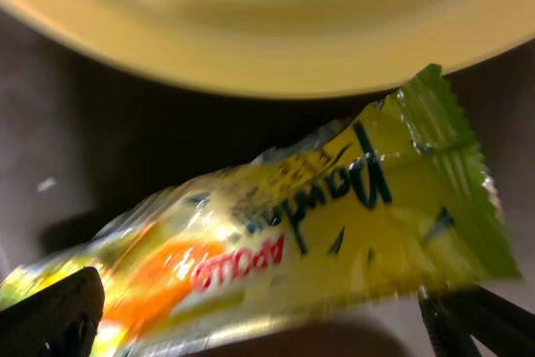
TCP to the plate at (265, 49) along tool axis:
0.009 m.
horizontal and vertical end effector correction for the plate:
0.003 m to the right, 0.067 m up.
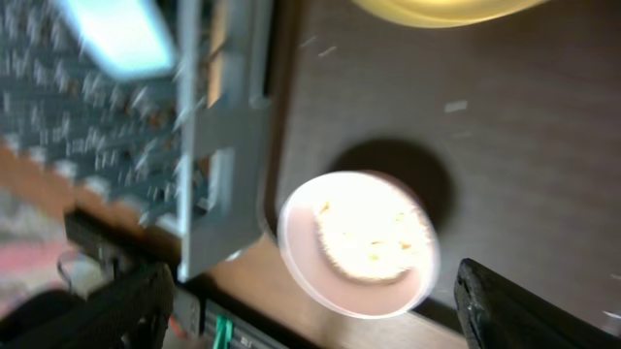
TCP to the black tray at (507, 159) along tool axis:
0.127 m.
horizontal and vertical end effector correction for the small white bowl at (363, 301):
0.045 m to the right, 0.133 m down.
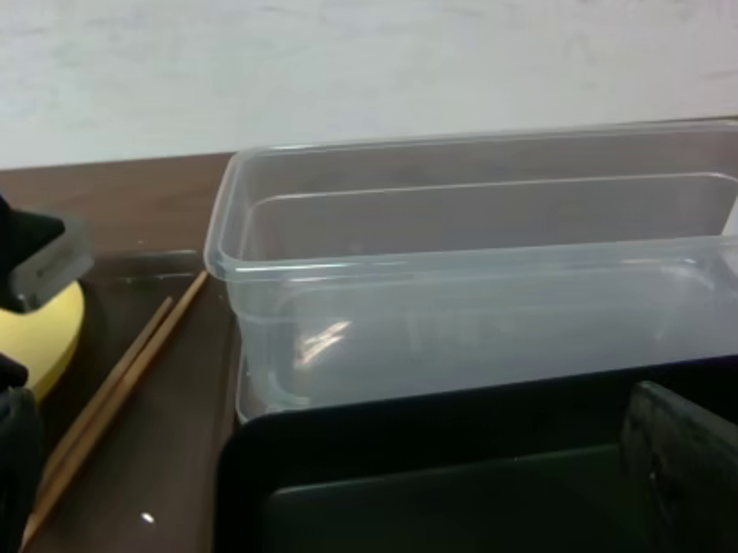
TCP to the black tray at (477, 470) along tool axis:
0.124 m.
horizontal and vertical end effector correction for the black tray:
0.070 m to the right, 0.141 m down.
